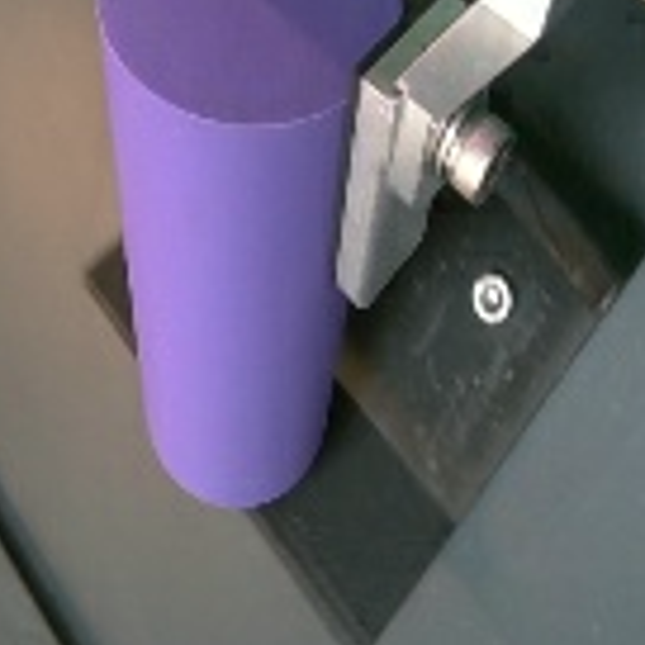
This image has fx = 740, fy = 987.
Figure out whether pixel column 196, row 633 or pixel column 120, row 267 is nearer the camera.
Answer: Pixel column 120, row 267
Depth of pixel column 400, row 230 from the viewer? A rough figure will do.
Answer: 13 centimeters
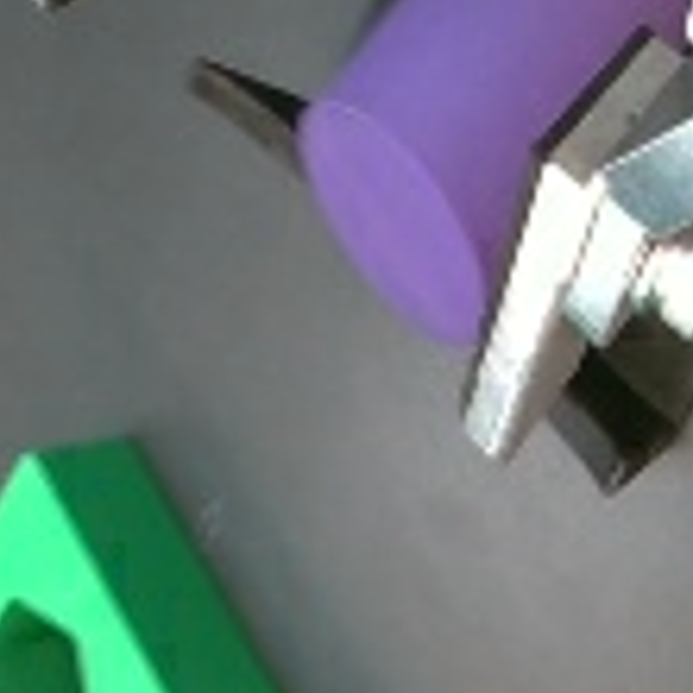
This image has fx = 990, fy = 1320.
Figure out whether pixel column 179, row 368 or pixel column 362, row 116 is nearer the camera.
Answer: Pixel column 362, row 116
Depth of pixel column 614, row 557 from the viewer? A rough figure will do.
Answer: 27 centimeters
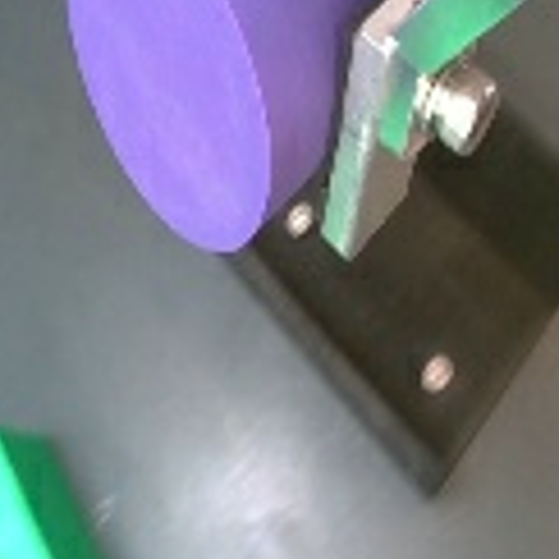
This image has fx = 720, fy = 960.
Figure out whether pixel column 428, row 116 or pixel column 410, row 405 is nearer the camera.
Answer: Pixel column 428, row 116
Depth of pixel column 309, row 465 from the viewer? A rough figure will do.
Answer: 31 centimeters
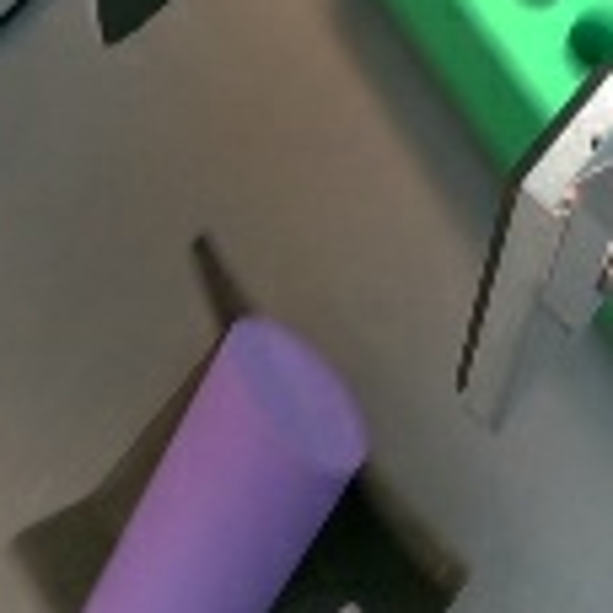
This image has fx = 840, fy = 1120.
Figure out whether pixel column 341, row 142 or pixel column 578, row 228 is nearer the camera.
Answer: Pixel column 578, row 228
Depth of pixel column 368, row 8 from the viewer? A rough figure will do.
Answer: 39 centimeters
